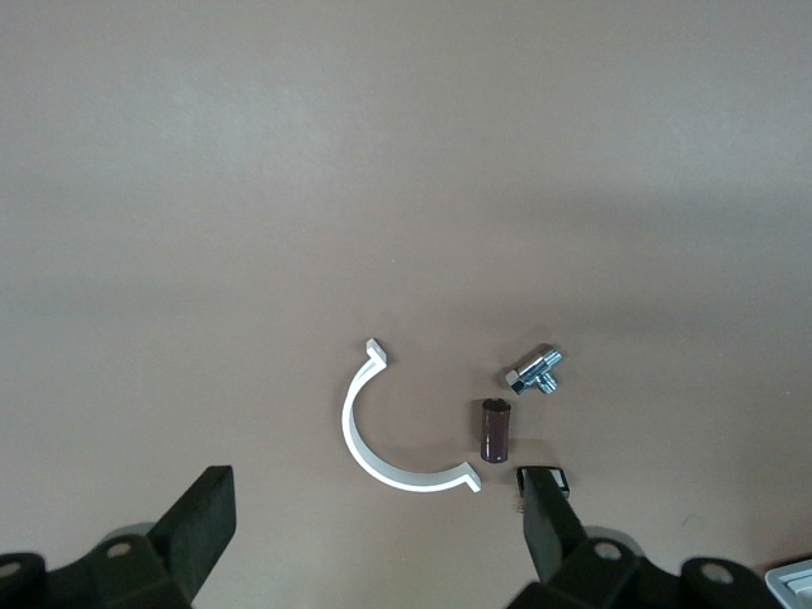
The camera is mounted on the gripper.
- the brown cylinder distance from lens (centimetres): 49.7
- the metal fitting at [534, 373] left/right of gripper: right
- the brown cylinder left-right relation to gripper: right
- TCP lateral offset to the white curved clip (centimetres): right by 0.7
